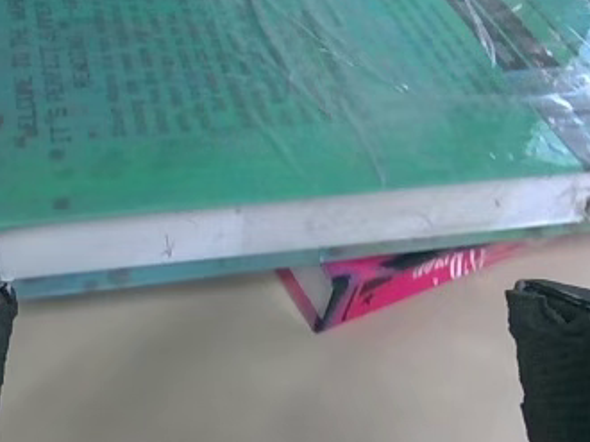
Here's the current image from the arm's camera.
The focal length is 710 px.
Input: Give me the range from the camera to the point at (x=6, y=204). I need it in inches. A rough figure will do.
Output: approx. 7 inches
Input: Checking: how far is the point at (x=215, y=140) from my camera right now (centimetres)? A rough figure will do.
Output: approx. 21 centimetres
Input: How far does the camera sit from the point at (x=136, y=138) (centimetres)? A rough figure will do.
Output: approx. 20 centimetres
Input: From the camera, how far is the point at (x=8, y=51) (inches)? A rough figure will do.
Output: approx. 9 inches
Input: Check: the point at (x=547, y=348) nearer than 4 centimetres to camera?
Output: no
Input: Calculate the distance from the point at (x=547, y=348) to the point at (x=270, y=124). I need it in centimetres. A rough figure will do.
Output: approx. 14 centimetres
